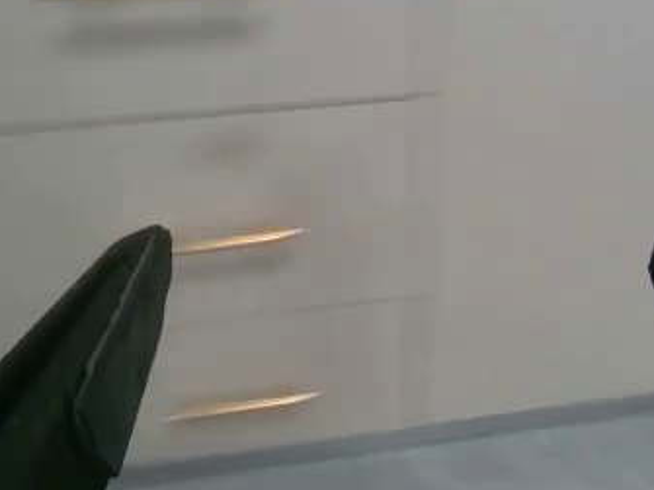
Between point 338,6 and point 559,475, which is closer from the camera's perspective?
point 338,6

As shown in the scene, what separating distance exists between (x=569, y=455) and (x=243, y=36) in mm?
680

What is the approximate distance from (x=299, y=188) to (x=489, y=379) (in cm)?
36.4

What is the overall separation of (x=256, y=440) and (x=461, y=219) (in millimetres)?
390

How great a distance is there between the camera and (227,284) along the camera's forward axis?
2.093ft

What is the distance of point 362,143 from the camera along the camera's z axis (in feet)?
1.84

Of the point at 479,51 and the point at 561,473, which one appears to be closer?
the point at 479,51

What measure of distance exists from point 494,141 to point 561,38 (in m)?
0.10

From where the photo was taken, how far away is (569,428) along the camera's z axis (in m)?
0.86

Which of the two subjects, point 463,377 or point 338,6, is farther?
point 463,377

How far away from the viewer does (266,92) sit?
528 mm

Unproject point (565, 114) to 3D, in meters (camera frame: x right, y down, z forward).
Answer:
(0.215, -0.117, 0.563)

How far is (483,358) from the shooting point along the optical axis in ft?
2.44

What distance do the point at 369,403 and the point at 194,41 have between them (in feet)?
1.53

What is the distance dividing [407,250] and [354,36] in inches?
8.71

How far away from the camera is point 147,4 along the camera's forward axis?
48.2 cm

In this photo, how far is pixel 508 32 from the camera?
0.52 m

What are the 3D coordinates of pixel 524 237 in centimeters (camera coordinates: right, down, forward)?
(20.3, -0.7, 64.1)

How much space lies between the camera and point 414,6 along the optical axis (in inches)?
19.58

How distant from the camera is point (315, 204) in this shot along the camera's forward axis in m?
0.59

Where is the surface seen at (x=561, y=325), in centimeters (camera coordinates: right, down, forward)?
(27.4, 9.4, 72.5)
